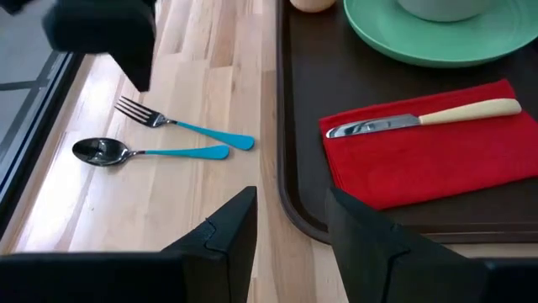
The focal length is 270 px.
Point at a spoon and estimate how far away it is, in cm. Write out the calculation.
Location: (102, 151)
Edge pixels: (73, 152), (228, 152)
Span in pixels = 228 − 73 = 155 px
True span ≈ 19.5 cm
Distance = focal length × true span / span in pixels = 270 × 19.5 / 155 = 34.0 cm
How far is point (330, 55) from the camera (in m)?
0.389
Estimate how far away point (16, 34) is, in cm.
208.9
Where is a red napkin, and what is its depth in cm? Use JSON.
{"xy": [404, 167], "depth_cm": 28.6}
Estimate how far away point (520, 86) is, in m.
0.323
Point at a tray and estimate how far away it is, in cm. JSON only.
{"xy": [339, 77], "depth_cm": 36.8}
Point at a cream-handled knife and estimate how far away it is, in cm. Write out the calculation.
Location: (496, 108)
Edge pixels: (329, 129), (519, 104)
Span in pixels = √((519 − 329)² + (129 − 104)²) = 192 px
True span ≈ 21.0 cm
Distance = focal length × true span / span in pixels = 270 × 21.0 / 192 = 29.5 cm
